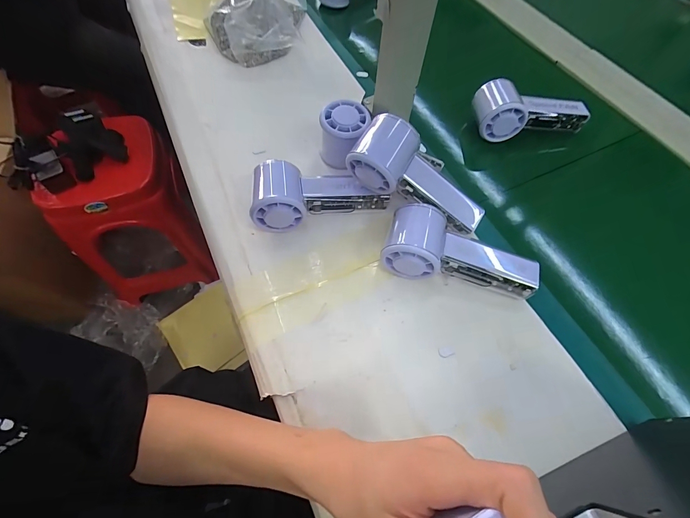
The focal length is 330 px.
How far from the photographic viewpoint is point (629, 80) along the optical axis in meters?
0.614

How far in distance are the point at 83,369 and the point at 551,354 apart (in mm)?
424

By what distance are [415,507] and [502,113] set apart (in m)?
0.436

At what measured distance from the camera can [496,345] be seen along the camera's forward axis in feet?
1.029

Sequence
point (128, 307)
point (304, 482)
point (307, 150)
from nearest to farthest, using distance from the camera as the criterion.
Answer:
point (304, 482)
point (307, 150)
point (128, 307)

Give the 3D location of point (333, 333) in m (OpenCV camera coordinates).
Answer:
(-0.011, 0.072, 0.319)

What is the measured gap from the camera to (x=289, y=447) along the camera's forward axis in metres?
0.227

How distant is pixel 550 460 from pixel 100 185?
97.2 centimetres

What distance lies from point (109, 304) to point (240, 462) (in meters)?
1.068

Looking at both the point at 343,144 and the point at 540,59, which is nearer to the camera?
the point at 343,144

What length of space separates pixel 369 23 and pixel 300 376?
0.749 meters

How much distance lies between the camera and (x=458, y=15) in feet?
1.258

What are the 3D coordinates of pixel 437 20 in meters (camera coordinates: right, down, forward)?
(0.100, -0.259, 0.360)

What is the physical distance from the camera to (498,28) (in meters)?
0.458

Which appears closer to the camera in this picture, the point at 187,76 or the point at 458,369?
the point at 458,369

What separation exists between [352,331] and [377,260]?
81 mm

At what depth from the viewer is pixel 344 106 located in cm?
38.0

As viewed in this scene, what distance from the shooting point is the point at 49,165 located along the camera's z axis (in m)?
0.752

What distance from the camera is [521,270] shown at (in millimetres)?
323

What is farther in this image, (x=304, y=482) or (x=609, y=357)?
(x=609, y=357)

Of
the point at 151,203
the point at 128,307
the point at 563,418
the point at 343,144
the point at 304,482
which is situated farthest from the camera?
the point at 128,307

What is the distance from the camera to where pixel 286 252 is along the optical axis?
0.362m

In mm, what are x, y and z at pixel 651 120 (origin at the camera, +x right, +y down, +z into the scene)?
(618, -280, 669)
